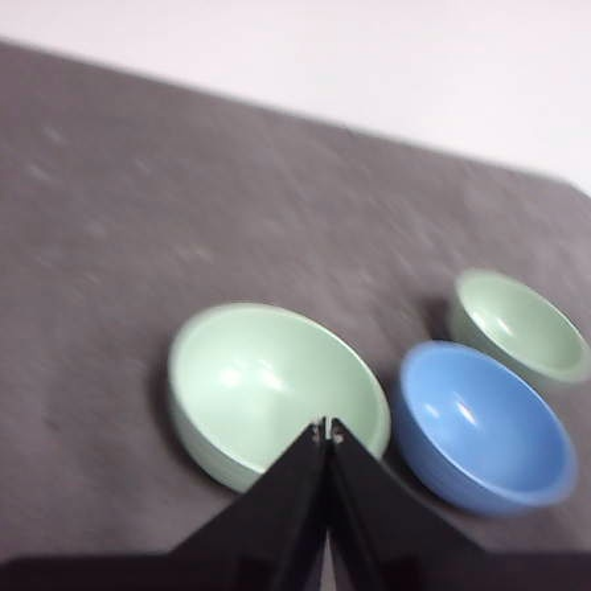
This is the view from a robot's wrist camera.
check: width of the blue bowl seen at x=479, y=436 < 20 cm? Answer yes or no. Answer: Yes.
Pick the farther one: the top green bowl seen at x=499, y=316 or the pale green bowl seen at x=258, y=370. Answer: The top green bowl.
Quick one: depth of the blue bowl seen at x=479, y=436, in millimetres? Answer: 475 mm.
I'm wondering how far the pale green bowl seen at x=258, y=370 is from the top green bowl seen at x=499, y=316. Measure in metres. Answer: 0.303 m.
